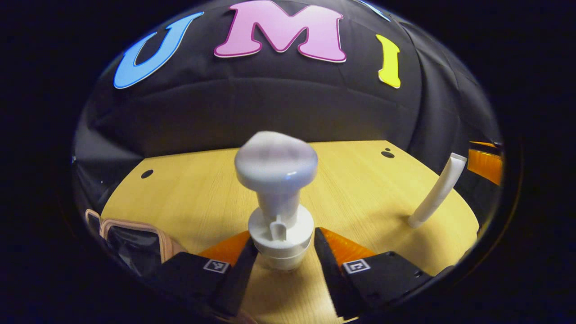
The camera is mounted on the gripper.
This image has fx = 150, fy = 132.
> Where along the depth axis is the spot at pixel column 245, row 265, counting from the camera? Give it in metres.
0.078 metres.
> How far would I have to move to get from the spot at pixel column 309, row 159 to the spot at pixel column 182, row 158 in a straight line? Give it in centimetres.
51.5 centimetres.
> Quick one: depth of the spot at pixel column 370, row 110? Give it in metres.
0.440 metres.
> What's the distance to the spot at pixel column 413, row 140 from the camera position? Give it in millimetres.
587 millimetres.
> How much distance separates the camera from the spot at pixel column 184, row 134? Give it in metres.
0.366 metres.
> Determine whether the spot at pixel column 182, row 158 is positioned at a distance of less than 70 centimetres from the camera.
Yes.
